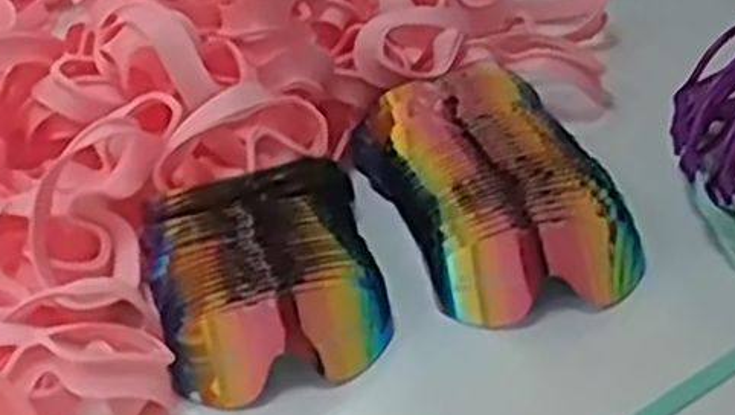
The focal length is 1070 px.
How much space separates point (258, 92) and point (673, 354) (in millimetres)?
303

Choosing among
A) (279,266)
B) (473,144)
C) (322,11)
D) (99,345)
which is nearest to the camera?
(99,345)

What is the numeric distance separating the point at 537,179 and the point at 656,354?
0.124m

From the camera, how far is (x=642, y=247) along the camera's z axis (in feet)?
2.077

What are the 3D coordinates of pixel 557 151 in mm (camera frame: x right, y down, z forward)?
(121, -35, 677)

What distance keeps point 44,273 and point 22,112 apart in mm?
187

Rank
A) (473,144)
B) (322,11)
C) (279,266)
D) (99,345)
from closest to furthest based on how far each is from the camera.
(99,345) → (279,266) → (473,144) → (322,11)

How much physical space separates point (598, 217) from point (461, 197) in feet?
0.284

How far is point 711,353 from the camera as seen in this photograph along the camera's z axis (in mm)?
598

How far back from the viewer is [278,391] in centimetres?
60.1

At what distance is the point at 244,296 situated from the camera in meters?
0.588

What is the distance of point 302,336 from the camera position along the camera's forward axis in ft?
2.017

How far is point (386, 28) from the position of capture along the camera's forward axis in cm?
76.0

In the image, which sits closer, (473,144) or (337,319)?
(337,319)

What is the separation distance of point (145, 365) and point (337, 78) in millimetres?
275

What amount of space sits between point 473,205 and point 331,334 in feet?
0.390

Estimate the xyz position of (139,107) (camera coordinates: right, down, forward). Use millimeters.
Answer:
(-152, -66, 709)

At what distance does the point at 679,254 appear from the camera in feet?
2.077

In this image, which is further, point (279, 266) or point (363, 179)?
point (363, 179)

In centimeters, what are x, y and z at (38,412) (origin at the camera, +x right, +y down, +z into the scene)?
(-17.3, 10.8, 56.6)

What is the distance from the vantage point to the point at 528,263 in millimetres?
626

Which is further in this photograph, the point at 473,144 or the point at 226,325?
the point at 473,144

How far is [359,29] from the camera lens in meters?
0.777
